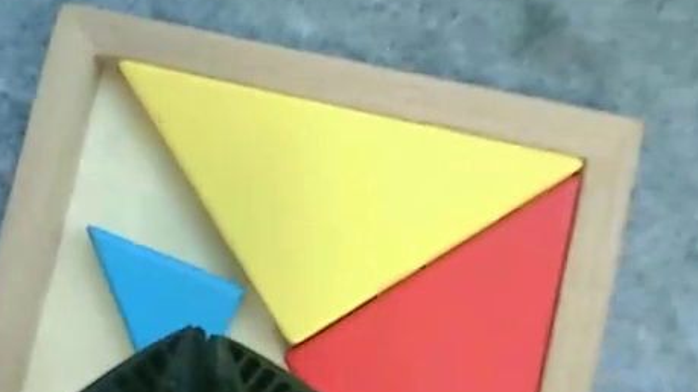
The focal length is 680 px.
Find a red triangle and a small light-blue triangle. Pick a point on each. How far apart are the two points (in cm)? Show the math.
Red triangle: at (446, 359), depth ≈ 13.4 cm
Small light-blue triangle: at (163, 290), depth ≈ 14.0 cm
Difference across the image ≈ 5.8 cm
Depth difference = 14.0 - 13.4 = 0.6 cm
Total distance = √(difference across the image² + depth difference²) = √(5.8² + 0.6²) = 5.8 cm
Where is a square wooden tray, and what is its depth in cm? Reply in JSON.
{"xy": [321, 69], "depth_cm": 14.1}
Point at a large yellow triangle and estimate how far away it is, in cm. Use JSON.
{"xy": [338, 199], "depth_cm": 13.8}
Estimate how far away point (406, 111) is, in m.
0.140
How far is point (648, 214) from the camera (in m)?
0.145
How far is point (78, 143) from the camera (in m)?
0.145
